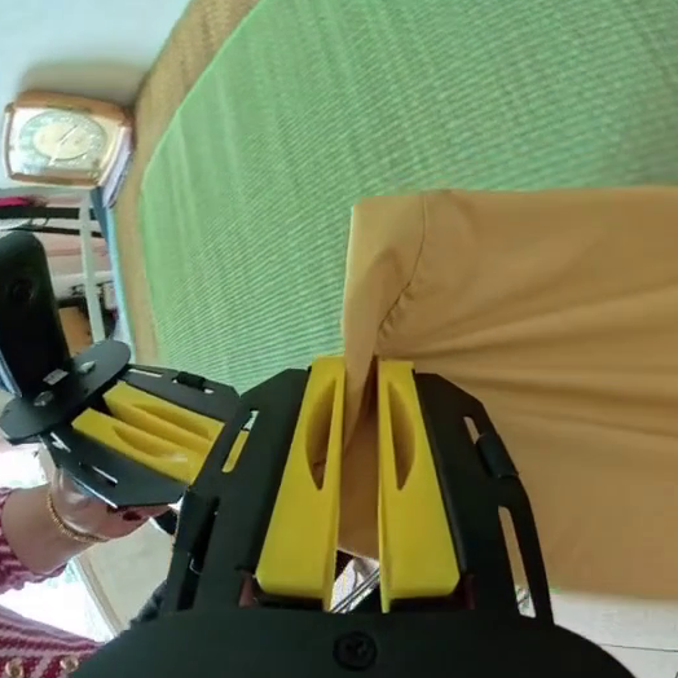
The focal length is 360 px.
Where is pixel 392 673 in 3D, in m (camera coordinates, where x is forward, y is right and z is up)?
(0.037, 0.007, -0.047)

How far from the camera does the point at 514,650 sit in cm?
3.8

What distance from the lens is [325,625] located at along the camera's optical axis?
4.4 cm

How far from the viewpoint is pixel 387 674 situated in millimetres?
37

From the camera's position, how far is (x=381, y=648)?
41 mm

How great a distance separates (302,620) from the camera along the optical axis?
4.5 cm

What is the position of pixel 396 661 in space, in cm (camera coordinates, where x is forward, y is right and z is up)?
(3.9, 0.8, -4.6)

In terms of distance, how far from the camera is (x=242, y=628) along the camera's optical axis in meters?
0.043

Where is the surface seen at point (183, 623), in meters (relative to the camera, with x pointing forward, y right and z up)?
(0.043, -0.025, -0.043)

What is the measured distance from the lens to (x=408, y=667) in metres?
0.038

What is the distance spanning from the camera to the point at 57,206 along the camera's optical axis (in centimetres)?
121.8

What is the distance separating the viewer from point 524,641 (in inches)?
1.53
